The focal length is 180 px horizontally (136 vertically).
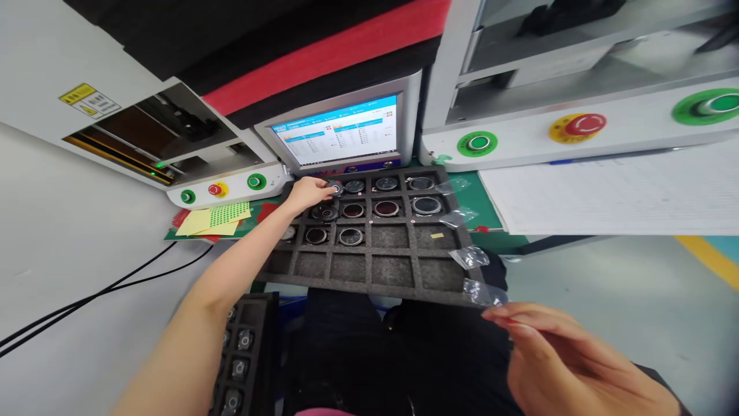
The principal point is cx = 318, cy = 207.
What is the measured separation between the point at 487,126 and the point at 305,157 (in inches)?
13.60

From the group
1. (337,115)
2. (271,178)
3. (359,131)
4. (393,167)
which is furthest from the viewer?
(271,178)

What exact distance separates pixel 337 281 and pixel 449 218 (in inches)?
8.83

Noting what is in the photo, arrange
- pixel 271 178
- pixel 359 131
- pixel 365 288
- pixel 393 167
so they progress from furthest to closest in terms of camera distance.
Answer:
pixel 271 178 > pixel 393 167 > pixel 359 131 > pixel 365 288

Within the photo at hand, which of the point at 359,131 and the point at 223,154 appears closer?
the point at 359,131

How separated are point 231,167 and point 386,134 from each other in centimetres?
45.2

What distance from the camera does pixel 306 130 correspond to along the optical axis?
1.140ft

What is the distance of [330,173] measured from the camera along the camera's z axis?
461mm

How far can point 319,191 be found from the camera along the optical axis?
12.80 inches

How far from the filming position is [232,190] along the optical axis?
52.3 centimetres

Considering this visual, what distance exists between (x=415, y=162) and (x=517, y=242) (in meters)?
0.693

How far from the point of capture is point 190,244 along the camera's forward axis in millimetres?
709

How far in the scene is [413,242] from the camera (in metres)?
0.294

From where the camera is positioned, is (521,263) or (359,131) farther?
(521,263)

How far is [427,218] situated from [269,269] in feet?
1.046

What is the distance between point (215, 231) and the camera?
0.512 meters

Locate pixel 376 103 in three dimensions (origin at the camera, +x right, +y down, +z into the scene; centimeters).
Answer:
(9.0, -21.5, 28.6)

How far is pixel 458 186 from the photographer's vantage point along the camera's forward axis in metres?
0.321

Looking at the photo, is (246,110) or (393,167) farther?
(393,167)

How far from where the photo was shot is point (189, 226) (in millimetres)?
554

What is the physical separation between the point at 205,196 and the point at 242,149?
8.39 inches

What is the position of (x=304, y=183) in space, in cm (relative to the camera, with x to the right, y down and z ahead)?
(-2.4, -5.8, 32.6)

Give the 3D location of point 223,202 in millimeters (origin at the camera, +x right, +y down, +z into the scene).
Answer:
(-281, -24, 550)
